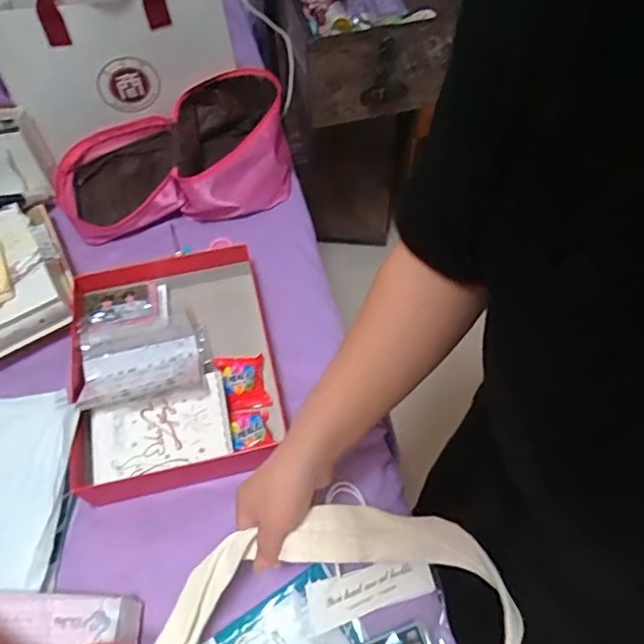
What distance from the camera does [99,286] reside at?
0.767 m

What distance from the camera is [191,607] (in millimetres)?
506

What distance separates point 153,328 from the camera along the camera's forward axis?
743mm

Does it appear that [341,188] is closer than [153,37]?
No

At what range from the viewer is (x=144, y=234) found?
33.58 inches

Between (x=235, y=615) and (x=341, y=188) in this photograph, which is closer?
(x=235, y=615)

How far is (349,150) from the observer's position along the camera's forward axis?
1280mm

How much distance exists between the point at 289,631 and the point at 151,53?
77.8 centimetres

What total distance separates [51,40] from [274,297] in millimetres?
467

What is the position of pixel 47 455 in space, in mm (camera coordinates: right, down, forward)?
(-308, 150, 634)

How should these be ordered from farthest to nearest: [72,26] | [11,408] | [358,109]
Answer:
[358,109] > [72,26] > [11,408]

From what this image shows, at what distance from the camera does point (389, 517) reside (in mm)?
480

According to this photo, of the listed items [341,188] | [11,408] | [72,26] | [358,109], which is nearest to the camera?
[11,408]

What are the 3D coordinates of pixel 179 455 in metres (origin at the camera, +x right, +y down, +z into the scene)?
(-0.158, 0.148, 0.628)

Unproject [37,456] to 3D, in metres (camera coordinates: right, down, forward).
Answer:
(-0.323, 0.153, 0.641)

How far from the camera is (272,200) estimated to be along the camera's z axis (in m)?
0.874

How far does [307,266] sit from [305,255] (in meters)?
0.018

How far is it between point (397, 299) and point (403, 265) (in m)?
0.026

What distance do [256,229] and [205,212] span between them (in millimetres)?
80

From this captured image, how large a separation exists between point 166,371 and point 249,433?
0.402 ft

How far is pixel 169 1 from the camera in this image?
77.8 centimetres

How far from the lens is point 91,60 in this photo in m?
0.822

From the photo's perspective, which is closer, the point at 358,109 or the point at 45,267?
the point at 45,267
